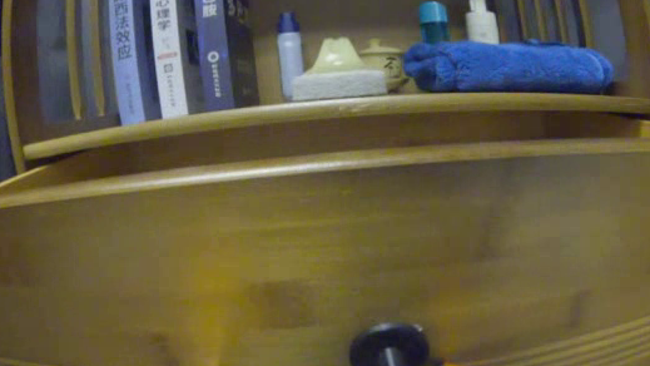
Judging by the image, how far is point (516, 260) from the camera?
125 millimetres

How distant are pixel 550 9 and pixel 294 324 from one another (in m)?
0.493

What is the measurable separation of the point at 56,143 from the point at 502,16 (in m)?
0.584

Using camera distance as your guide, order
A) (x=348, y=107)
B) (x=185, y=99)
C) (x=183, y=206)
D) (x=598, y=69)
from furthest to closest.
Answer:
(x=185, y=99), (x=598, y=69), (x=348, y=107), (x=183, y=206)

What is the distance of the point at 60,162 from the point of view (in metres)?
0.270

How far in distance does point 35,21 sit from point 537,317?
17.32 inches

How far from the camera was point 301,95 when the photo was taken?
30.2cm

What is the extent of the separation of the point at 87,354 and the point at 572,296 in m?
0.196

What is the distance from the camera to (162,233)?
120 millimetres

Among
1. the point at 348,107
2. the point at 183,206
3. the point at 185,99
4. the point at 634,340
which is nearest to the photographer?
the point at 183,206

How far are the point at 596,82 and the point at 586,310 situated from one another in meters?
0.270

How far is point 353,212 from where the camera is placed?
4.70 inches

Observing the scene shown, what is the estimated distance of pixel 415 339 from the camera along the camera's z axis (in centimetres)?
12.7

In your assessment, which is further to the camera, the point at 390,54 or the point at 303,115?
the point at 390,54

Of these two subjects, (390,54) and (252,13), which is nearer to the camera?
(390,54)

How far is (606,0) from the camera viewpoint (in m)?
0.598

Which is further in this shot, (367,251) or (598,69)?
(598,69)

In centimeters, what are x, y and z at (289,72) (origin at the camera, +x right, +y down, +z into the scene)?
(-4.4, -16.2, 50.4)

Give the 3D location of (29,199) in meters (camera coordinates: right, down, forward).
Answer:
(-0.105, 0.004, 0.118)

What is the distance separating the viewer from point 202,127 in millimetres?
268

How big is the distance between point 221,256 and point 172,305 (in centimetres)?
2.9

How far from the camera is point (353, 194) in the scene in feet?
0.388

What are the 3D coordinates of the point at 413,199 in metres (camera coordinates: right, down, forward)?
(0.026, 0.005, 0.119)
